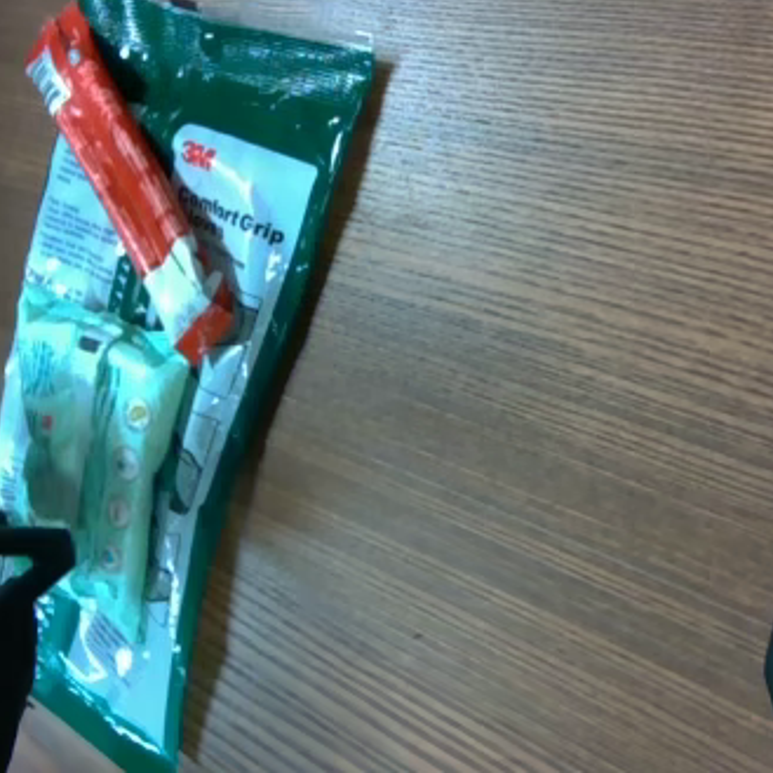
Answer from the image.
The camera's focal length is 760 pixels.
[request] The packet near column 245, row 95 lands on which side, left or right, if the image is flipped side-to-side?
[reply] right
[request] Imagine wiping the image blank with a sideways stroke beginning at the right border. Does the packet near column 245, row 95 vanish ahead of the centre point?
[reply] no
